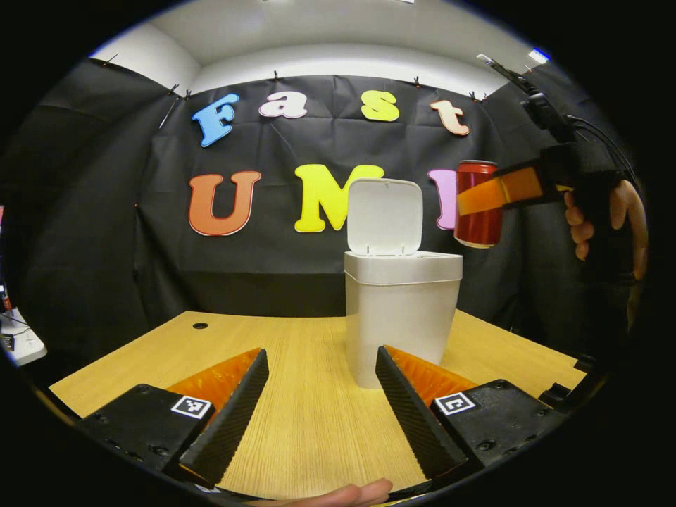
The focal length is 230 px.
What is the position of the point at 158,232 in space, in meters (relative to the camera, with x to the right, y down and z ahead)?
(-0.683, -0.101, 0.655)

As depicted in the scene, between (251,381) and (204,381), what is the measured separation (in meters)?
0.027

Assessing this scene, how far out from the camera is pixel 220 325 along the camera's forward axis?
60.1 cm

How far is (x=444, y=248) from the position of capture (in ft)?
2.744

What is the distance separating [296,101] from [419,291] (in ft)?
3.329

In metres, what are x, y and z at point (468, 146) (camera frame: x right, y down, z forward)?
(0.631, -0.582, 0.827)

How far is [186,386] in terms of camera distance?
0.245 feet

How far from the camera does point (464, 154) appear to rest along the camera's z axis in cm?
83.1

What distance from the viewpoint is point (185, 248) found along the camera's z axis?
69.1 centimetres

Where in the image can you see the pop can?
(478, 228)

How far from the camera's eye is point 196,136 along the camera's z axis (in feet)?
2.311

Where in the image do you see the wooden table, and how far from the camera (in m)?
(305, 415), 0.256 m

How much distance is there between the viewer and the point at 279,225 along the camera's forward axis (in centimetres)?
76.5

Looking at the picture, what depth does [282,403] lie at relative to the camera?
11.12 inches

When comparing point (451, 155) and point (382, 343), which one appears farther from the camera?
point (451, 155)

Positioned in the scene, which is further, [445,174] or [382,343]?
[445,174]

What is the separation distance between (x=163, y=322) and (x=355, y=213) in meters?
0.882

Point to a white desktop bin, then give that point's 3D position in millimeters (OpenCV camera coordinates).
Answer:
[401, 316], at (99, 108, 323)

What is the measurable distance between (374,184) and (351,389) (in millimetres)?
471

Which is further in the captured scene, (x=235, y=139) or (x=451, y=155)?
(x=451, y=155)
